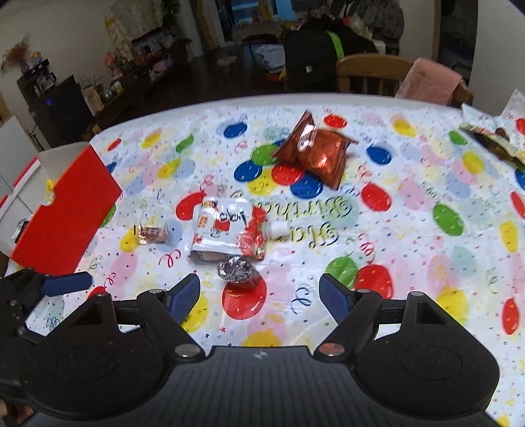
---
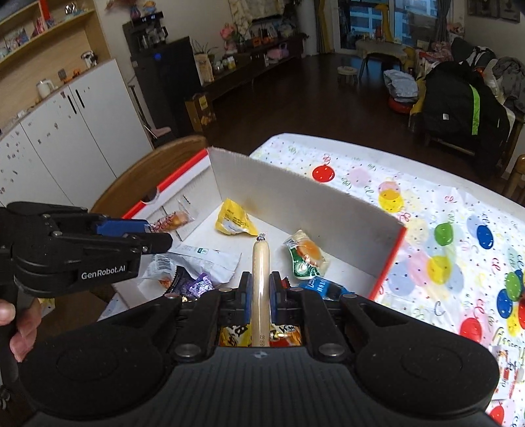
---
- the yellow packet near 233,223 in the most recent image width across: 4 cm.
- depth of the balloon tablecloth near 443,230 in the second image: 30 cm.
